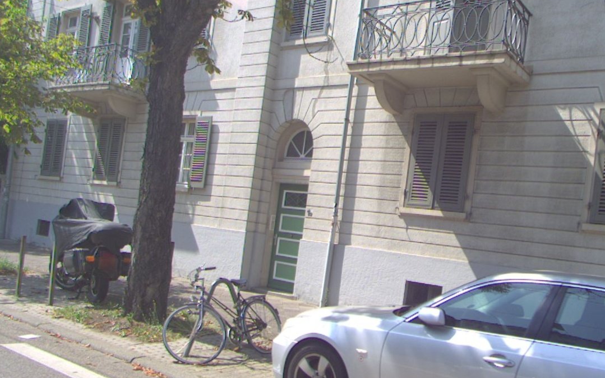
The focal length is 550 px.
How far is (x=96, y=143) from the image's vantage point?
664 inches

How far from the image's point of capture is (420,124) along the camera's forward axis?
10158 mm

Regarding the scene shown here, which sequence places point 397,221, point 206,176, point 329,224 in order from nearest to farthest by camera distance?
1. point 397,221
2. point 329,224
3. point 206,176

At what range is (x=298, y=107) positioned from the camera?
12309 millimetres

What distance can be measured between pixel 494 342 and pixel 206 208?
412 inches

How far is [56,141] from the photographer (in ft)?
60.5

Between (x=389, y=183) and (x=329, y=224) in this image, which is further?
(x=329, y=224)

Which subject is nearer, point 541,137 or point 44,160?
point 541,137

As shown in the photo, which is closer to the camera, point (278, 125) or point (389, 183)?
point (389, 183)

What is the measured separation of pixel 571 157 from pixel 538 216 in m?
1.01

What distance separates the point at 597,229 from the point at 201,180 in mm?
8898

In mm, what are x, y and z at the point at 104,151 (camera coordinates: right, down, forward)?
(-5486, -980, 16788)

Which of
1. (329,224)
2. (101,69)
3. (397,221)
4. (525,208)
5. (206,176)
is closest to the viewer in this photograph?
(525,208)

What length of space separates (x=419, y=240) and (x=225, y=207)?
5.00m

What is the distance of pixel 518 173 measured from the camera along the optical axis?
877 centimetres

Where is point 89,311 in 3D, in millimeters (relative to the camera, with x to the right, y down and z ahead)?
(-2939, 1670, 8145)

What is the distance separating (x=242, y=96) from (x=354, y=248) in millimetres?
4549

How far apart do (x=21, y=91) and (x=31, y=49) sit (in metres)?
1.05

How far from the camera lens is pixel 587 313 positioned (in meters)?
4.50

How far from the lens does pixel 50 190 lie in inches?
722

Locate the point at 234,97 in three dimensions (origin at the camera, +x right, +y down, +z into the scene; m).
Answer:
(-1.49, -2.00, 13.33)

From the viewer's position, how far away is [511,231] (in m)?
8.71

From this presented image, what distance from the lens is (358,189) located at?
10.9m
